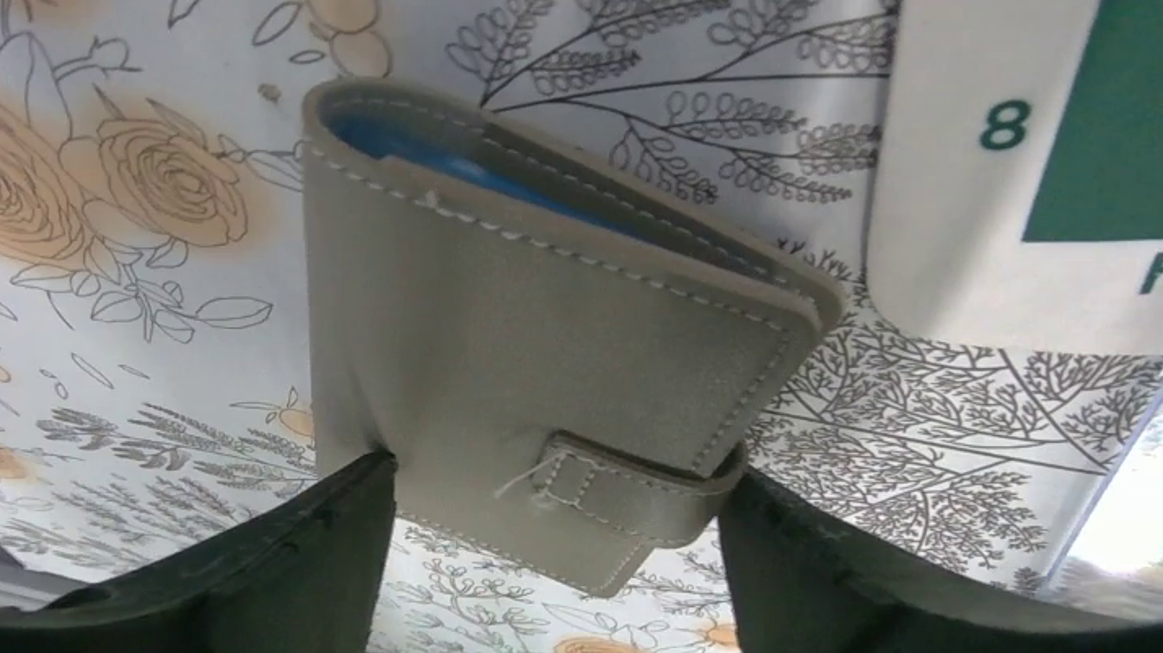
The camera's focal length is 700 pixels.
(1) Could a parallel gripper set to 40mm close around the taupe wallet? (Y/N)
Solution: N
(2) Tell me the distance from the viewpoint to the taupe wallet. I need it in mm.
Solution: 101mm
